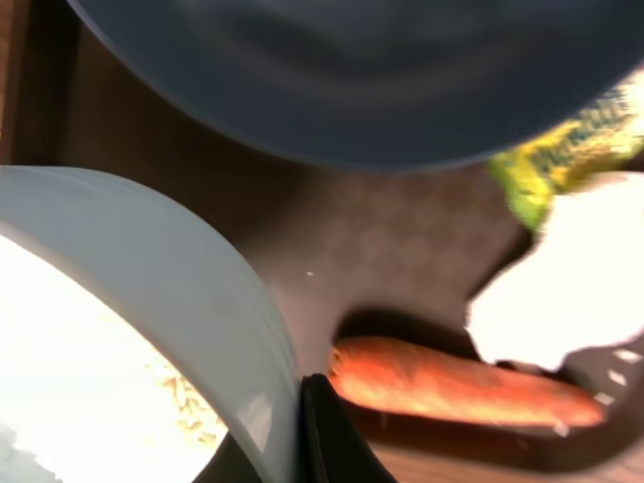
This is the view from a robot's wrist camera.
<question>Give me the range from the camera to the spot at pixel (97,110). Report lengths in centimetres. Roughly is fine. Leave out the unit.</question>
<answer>16</answer>
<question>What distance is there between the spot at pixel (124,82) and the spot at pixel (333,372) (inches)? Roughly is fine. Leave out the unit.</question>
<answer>5</answer>
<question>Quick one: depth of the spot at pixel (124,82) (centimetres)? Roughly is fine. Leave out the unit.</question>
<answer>15</answer>
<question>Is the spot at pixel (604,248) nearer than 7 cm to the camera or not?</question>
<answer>nope</answer>
